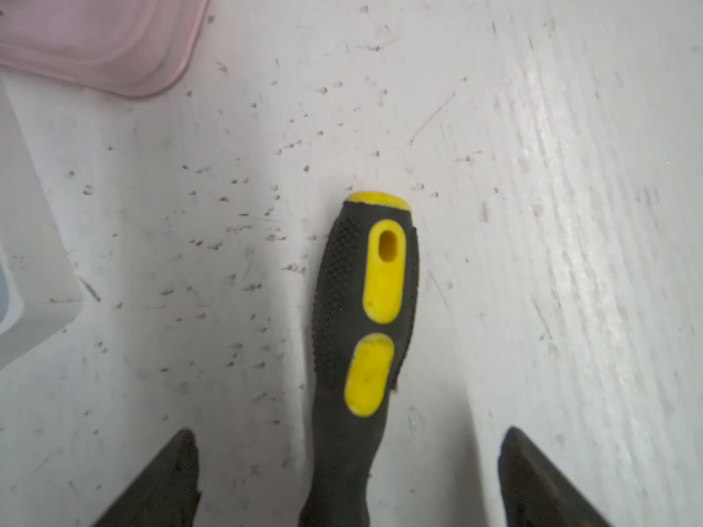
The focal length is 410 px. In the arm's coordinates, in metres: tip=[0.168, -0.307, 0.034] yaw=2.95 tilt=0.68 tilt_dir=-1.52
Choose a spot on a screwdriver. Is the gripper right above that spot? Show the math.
Screwdriver: pixel (363, 336)
Going straight down, the gripper lands at: (349, 440)
Offset right in the image ≈ 0.005 m
Offset up in the image ≈ 0.022 m
Image right, in the arm's axes = (cos(yaw), sin(yaw)) = (cos(2.95), sin(2.95)) = (-0.982, 0.190)
Image up, in the arm's axes = (-sin(yaw), cos(yaw)) = (-0.190, -0.982)
Move = offset right × image right + offset up × image up = 0.005 × (-0.982, 0.190) + 0.022 × (-0.190, -0.982) = (-0.009, -0.021) m
New position = tip + move = (0.168, -0.307) + (-0.009, -0.021) = (0.159, -0.328) m
Length of the move = √((-0.009)² + (-0.021)²) = 0.023 m
Lined up (within 0.02 m)? 0.023 ≥ 0.02, so no
